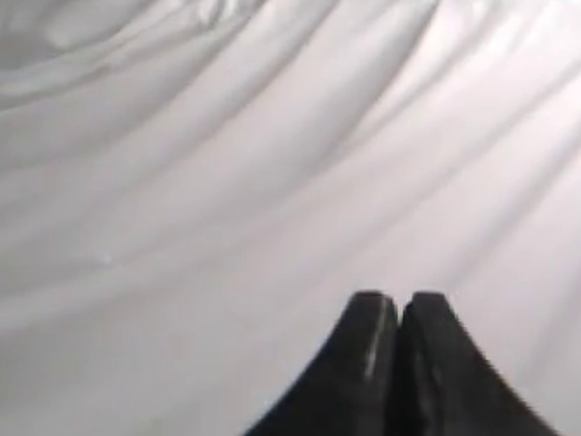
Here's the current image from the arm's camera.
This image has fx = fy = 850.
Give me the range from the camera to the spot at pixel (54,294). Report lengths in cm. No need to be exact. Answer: 107 cm.
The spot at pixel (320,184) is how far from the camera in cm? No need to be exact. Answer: 106 cm.
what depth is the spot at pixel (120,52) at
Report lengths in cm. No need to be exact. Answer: 120 cm.
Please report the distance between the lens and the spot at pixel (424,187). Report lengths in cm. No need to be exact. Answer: 103 cm.
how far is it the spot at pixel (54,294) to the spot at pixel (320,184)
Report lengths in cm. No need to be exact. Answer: 34 cm.
